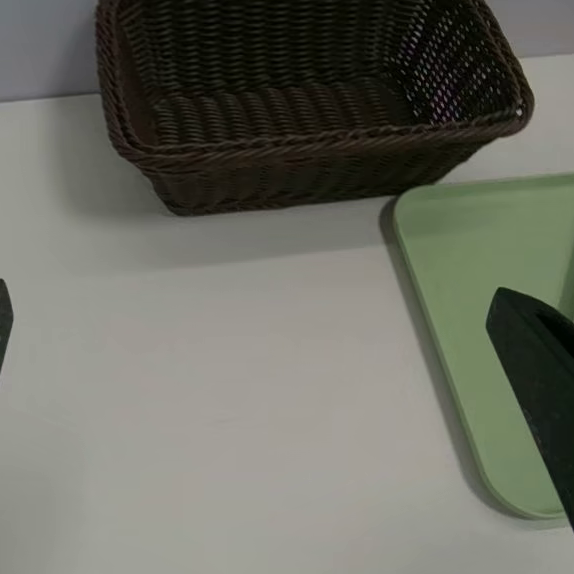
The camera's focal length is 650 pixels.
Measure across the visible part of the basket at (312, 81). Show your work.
Physical span ≈ 29.5 cm
Opposite edges: (103, 102), (518, 65)
Apparent span = √((518 − 103)² + (102 − 65)²) = 417 px
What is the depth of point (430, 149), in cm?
45.1
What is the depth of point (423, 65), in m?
0.546
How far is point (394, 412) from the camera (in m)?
0.426
